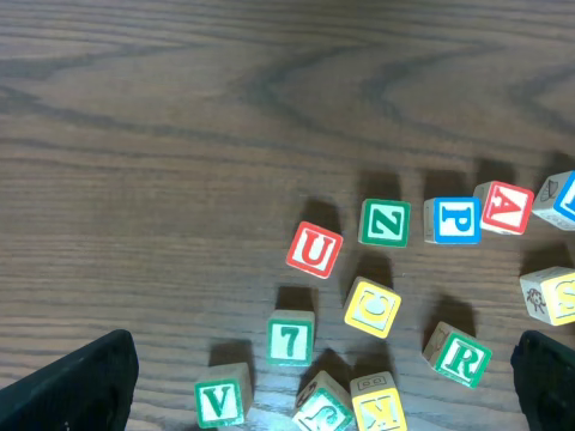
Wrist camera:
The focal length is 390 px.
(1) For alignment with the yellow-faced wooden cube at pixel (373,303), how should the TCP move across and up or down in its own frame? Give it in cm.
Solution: right: 3.4 cm; down: 9.1 cm
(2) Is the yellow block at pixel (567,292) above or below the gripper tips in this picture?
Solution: above
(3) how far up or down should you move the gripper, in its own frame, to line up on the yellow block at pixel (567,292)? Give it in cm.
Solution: down: 8.3 cm
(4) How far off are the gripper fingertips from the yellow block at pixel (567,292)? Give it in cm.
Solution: approx 22.5 cm
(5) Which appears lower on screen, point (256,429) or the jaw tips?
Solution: point (256,429)
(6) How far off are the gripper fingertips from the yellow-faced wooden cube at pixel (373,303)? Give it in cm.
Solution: approx 16.4 cm
